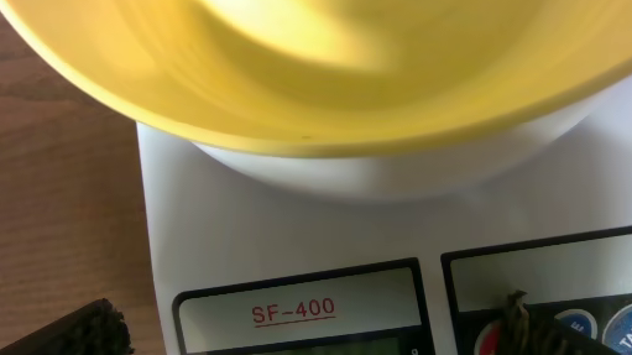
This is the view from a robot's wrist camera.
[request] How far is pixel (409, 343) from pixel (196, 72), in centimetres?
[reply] approximately 8 centimetres
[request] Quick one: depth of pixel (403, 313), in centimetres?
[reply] approximately 10 centimetres
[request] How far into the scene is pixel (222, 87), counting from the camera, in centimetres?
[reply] approximately 8 centimetres
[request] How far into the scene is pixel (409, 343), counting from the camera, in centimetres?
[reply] approximately 10 centimetres
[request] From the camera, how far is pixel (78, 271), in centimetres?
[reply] approximately 14 centimetres
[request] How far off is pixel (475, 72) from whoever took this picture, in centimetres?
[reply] approximately 8 centimetres
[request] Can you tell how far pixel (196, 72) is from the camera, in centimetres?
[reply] approximately 8 centimetres
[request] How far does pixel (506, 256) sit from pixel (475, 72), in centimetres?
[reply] approximately 4 centimetres
